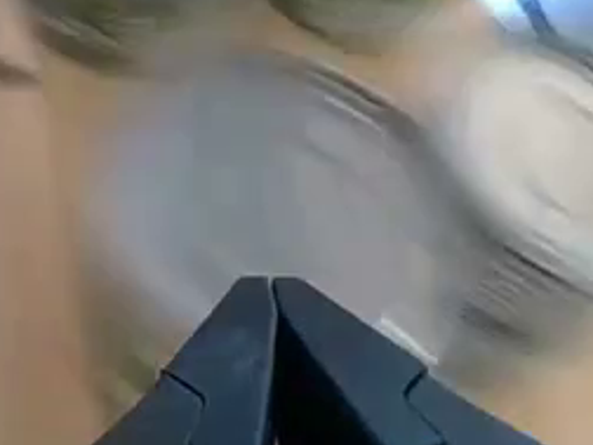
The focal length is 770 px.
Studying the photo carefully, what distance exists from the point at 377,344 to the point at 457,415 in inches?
0.63

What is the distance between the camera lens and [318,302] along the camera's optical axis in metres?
0.098

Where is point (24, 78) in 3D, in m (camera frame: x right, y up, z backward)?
(-0.152, 0.080, -0.409)

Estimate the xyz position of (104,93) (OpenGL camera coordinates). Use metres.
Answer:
(-0.110, 0.074, -0.424)

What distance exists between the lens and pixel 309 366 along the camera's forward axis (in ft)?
0.271

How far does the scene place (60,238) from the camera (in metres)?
0.372

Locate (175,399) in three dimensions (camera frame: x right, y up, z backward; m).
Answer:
(-0.011, -0.016, -0.070)

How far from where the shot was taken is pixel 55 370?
34.1 cm

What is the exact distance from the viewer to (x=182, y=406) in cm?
6.9

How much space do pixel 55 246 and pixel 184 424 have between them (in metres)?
0.323

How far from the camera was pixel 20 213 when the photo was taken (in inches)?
14.58

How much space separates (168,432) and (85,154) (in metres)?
0.356

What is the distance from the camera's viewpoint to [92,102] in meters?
0.417

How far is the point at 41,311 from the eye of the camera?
1.152 feet

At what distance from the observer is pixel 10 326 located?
0.343 meters
